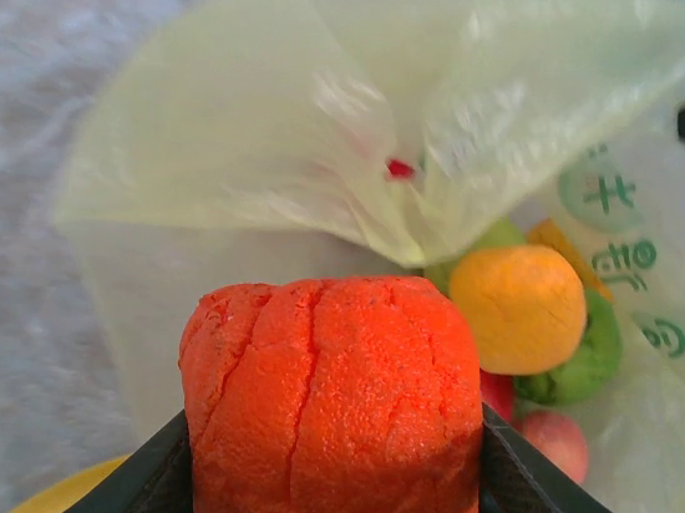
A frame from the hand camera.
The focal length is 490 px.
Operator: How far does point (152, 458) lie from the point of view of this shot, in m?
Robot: About 0.070 meters.
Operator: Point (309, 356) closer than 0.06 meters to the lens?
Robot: No.
